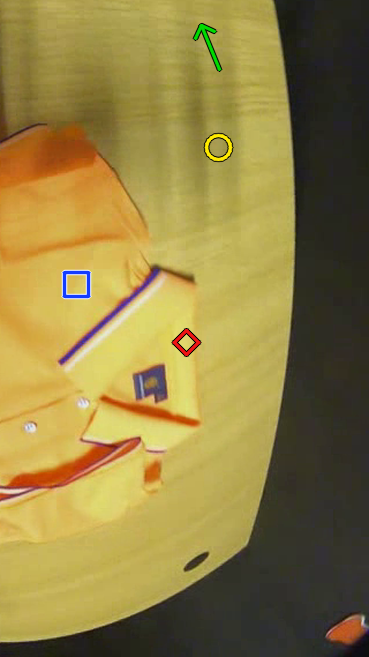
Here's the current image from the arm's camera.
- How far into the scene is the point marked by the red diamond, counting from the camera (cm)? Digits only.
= 30.6
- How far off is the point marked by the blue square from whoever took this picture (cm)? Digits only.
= 21.8
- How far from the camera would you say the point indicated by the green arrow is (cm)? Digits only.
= 20.8
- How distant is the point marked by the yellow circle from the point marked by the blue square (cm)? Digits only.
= 16.0
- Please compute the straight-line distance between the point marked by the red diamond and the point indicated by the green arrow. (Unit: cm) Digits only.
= 25.1
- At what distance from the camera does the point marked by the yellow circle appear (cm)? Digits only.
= 26.0
